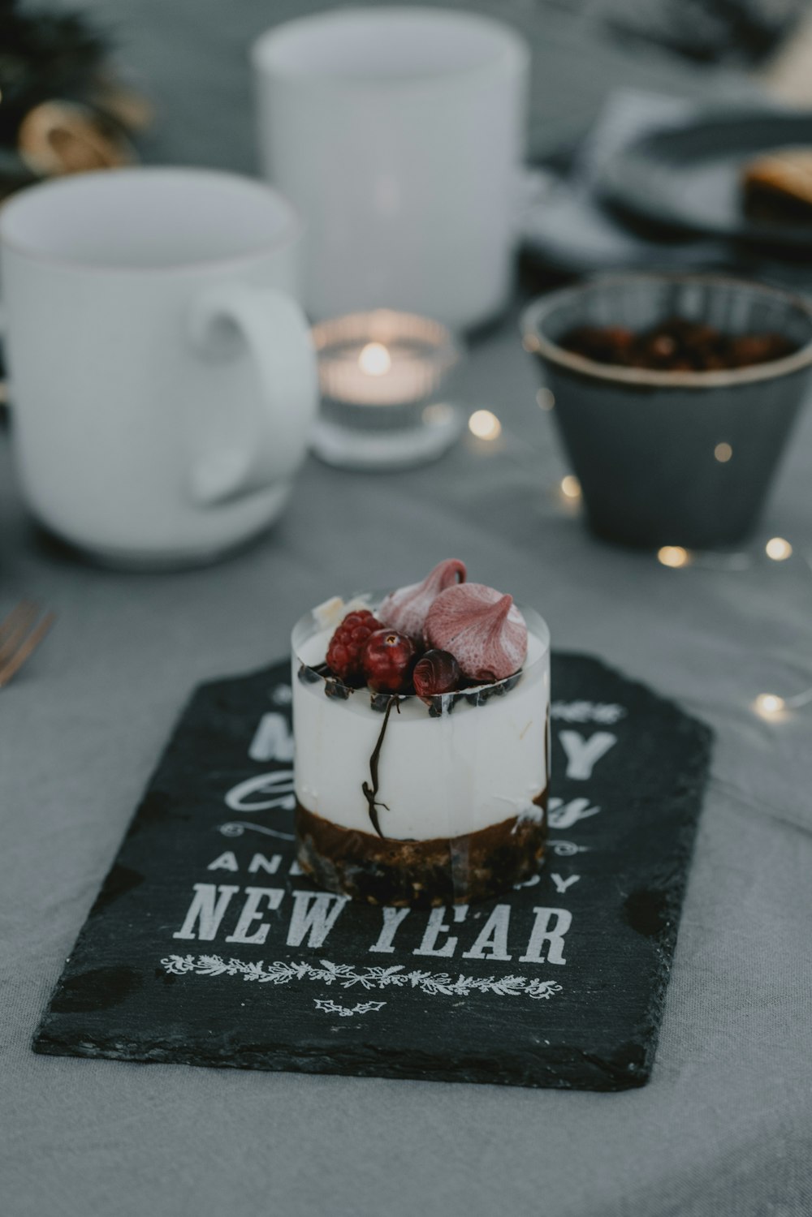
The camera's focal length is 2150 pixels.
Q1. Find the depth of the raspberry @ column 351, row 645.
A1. approx. 47.9 centimeters

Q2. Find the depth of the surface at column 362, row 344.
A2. approx. 70.1 centimeters

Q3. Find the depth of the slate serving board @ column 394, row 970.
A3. approx. 47.3 centimeters

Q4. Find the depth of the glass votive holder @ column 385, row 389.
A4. approx. 69.1 centimeters

